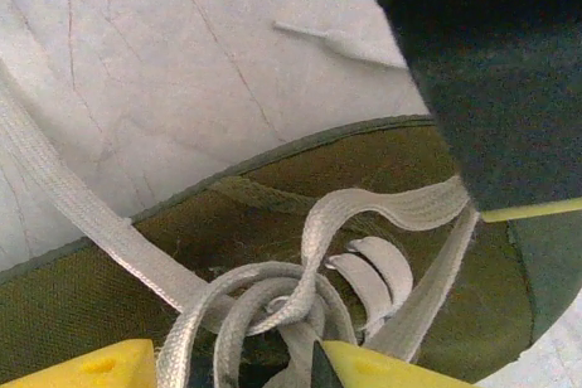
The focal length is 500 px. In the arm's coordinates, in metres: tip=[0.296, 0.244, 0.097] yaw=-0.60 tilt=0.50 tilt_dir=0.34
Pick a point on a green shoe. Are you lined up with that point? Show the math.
Green shoe: at (64, 304)
Going straight down, the gripper lands at: (218, 343)
Gap right in the image ≈ -0.031 m
Gap up in the image ≈ 0.002 m
Image right, in the arm's axes = (cos(yaw), sin(yaw)) = (cos(-0.60), sin(-0.60)) = (0.825, -0.565)
Image up, in the arm's axes = (-sin(yaw), cos(yaw)) = (0.565, 0.825)
Move = gap right × image right + gap up × image up = -0.031 × (0.825, -0.565) + 0.002 × (0.565, 0.825) = (-0.024, 0.019) m
Goal = tip + move = (0.296, 0.244) + (-0.024, 0.019) = (0.272, 0.263) m
Distance to move = √((-0.024)² + 0.019²) = 0.031 m
Lined up (within 0.02 m)? 0.031 ≥ 0.02, so no
